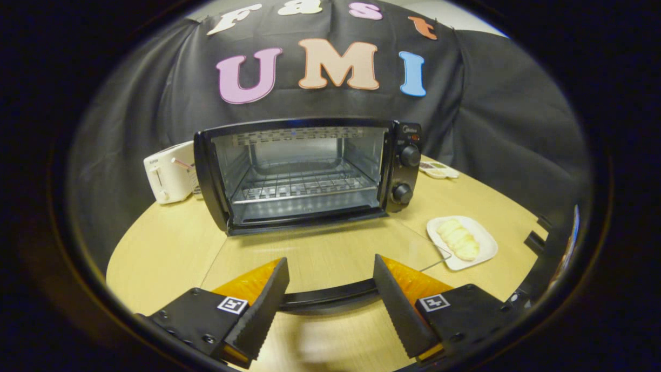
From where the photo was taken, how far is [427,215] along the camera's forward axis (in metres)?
0.332

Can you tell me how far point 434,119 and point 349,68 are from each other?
528mm

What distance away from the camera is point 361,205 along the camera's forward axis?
1.010 ft

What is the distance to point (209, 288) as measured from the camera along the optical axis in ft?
0.525

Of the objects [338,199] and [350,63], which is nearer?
[338,199]

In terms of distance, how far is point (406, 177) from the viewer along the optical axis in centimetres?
29.0

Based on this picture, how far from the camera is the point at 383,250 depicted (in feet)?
0.815

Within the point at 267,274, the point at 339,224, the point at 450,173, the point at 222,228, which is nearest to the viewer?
the point at 267,274

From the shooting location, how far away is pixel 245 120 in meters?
0.633

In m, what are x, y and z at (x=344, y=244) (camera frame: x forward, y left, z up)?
(0.261, -0.021, -0.105)

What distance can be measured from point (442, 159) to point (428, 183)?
1.965 ft

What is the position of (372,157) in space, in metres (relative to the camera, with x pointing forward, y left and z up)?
(0.305, -0.074, 0.059)

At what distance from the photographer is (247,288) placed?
84 mm

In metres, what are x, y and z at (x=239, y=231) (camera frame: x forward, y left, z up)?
(0.246, 0.145, -0.081)

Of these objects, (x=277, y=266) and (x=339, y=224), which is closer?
(x=277, y=266)

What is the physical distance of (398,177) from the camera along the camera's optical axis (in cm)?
28.6

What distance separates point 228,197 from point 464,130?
1.155 metres

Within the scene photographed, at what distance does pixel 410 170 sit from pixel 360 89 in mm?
571

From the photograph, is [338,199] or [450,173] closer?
[338,199]

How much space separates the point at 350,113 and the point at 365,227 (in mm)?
592

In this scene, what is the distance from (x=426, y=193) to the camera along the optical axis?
1.379ft

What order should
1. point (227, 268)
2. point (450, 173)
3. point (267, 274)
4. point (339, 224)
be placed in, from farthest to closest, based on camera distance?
1. point (450, 173)
2. point (339, 224)
3. point (227, 268)
4. point (267, 274)

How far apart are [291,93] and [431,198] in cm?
65.9
